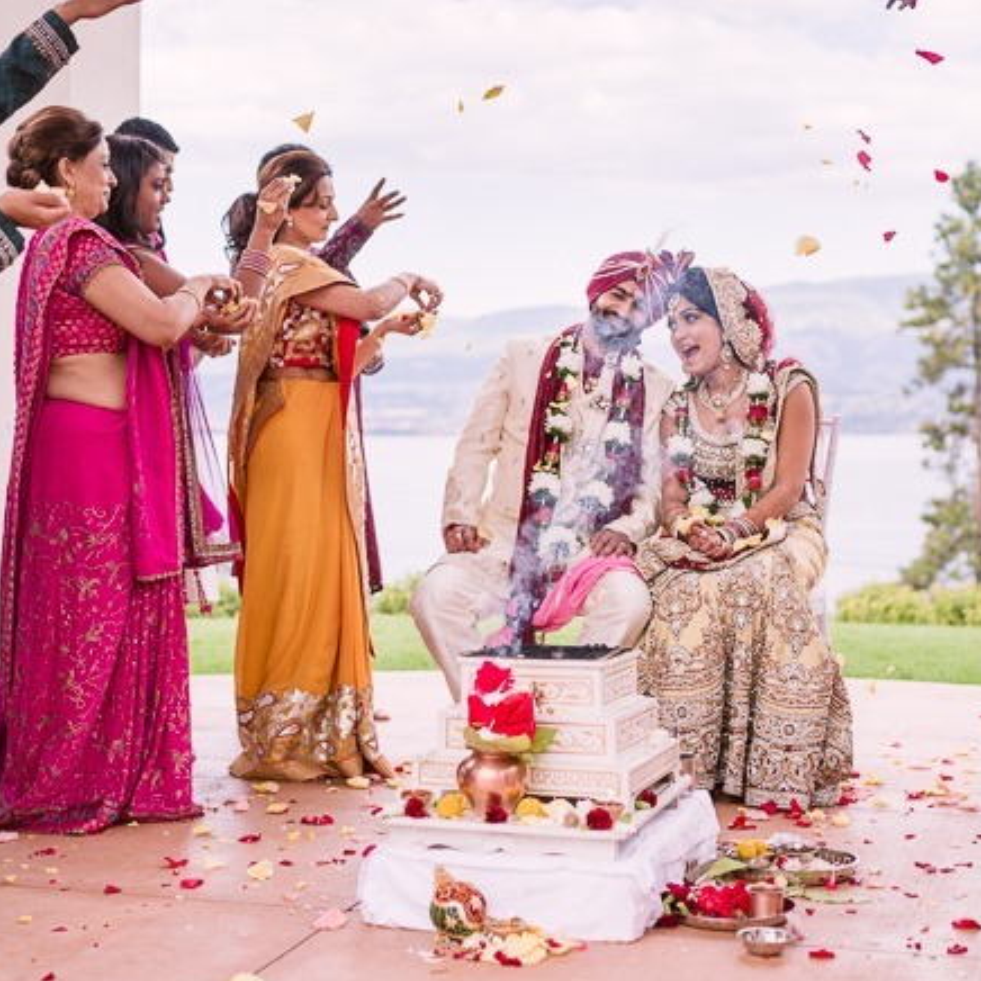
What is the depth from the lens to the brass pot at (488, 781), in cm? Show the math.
Opposite edges: (457, 785), (527, 785)
Physical size parallel to the image plane ≈ 16.8 cm
Size in pixels = 527 − 457 = 70 px
Focal length ≈ 1640 px
Depth = focal length × physical size ÷ size in pixels = 1640 × 16.8 ÷ 70 = 393.6 cm
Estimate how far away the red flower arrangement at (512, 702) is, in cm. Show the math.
Opposite edges: (505, 661), (505, 755)
Physical size parallel to the image plane ≈ 22.7 cm
Size in pixels = 755 − 661 = 94 px
Depth = focal length × physical size ÷ size in pixels = 1640 × 22.7 ÷ 94 = 396.0 cm
